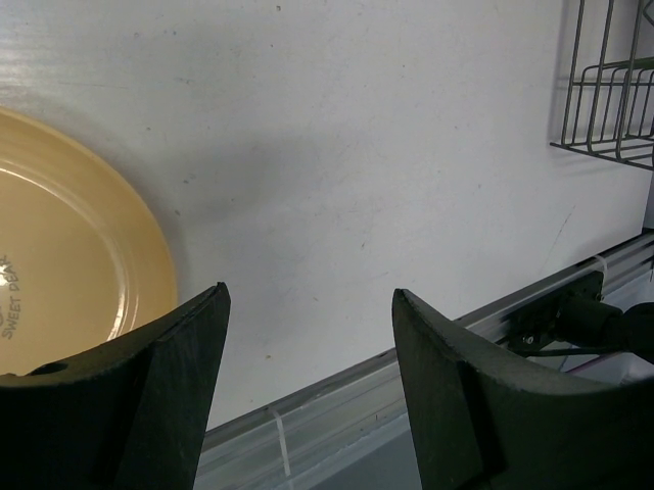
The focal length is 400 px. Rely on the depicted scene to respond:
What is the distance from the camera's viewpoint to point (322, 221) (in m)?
0.305

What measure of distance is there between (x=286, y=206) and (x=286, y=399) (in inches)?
6.29

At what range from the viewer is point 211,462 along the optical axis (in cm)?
30.1

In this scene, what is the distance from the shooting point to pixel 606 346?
0.449 metres

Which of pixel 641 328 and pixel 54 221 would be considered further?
pixel 641 328

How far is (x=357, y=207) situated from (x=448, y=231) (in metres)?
0.113

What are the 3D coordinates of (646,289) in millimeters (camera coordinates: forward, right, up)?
(685, 556, -72)

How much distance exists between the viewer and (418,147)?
0.338 metres

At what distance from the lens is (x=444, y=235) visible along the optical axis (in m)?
0.381

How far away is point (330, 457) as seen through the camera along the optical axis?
367 mm

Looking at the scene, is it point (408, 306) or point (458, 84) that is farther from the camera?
point (458, 84)

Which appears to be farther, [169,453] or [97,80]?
[97,80]

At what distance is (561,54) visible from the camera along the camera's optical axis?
411 millimetres

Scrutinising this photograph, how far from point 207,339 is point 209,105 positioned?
0.551 feet

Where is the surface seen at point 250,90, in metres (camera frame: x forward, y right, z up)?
(0.253, -0.047, 0.100)

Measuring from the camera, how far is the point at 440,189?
36.4 cm

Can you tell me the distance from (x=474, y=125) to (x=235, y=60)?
22.9 cm
